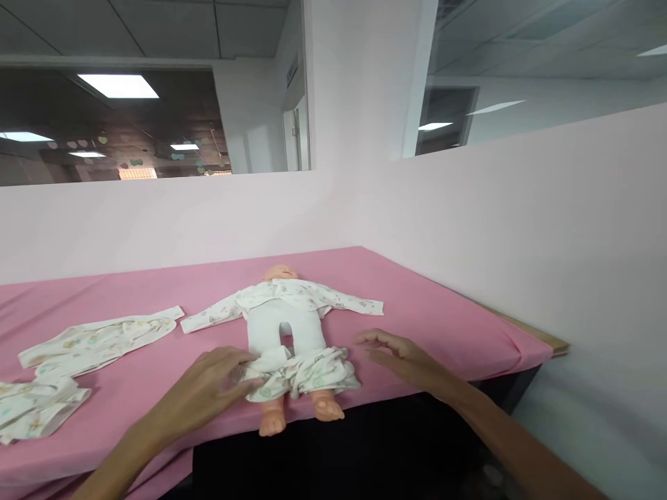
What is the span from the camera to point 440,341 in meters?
0.506

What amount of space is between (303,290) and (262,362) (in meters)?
0.250

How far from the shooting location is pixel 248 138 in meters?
1.807

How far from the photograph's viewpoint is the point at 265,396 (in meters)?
0.292

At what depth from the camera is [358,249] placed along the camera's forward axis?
111.9cm

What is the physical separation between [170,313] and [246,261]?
48.2 centimetres

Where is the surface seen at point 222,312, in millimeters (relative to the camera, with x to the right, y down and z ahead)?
(-278, 211, 511)

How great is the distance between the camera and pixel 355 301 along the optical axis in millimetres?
593

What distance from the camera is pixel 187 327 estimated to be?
1.522ft

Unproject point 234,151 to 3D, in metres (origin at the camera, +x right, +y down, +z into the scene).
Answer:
(-0.891, -1.181, 1.844)

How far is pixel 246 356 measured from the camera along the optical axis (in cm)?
30.5

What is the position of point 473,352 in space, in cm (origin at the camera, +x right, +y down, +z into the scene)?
(25.1, 25.6, 49.6)

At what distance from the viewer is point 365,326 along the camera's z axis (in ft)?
1.786

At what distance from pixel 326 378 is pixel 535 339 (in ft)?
1.523

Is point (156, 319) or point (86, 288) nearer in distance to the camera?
point (156, 319)

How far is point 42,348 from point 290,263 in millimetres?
786

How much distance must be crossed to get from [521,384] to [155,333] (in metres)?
0.861

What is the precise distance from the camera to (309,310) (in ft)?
1.551

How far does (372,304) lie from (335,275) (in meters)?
0.277
